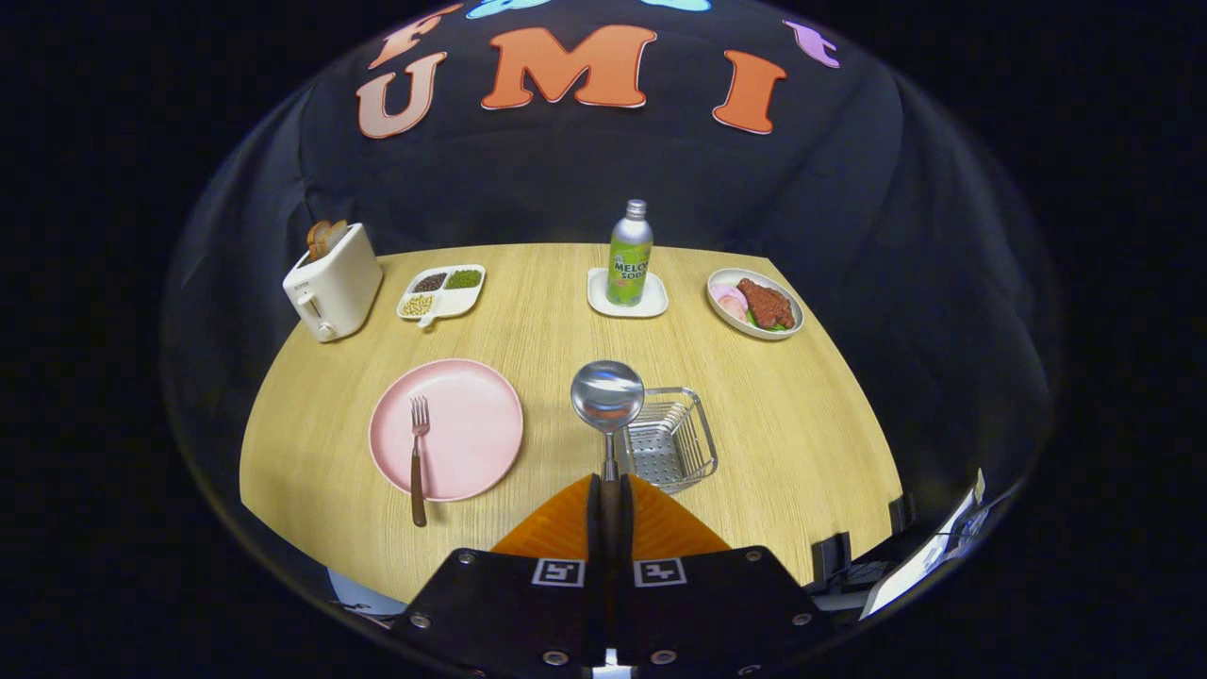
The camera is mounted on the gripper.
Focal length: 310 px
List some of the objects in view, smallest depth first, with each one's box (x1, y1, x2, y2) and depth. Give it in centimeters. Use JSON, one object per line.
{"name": "pink plate", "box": [369, 358, 522, 502], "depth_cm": 31.0}
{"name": "fork with wooden handle", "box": [410, 397, 430, 527], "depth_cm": 31.5}
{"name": "metal wire basket", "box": [620, 388, 718, 493], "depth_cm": 31.6}
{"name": "green soda bottle", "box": [606, 199, 653, 306], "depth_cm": 38.8}
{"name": "white divided dish", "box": [396, 264, 487, 328], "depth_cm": 46.1}
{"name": "brown meat", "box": [736, 278, 795, 329], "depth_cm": 47.7}
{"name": "white divided dish", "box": [587, 268, 669, 318], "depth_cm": 50.5}

